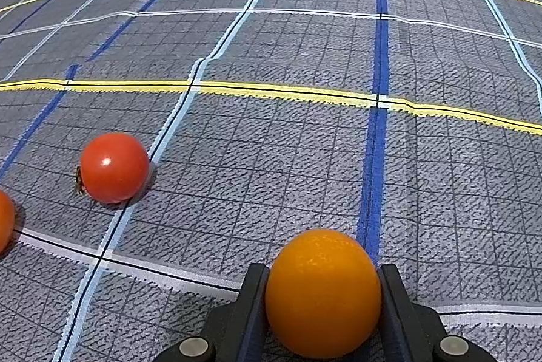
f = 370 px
> Can you estimate how wide the orange fruit at (321, 285) actually is? Tell me briefly.
Around 3.2 centimeters across.
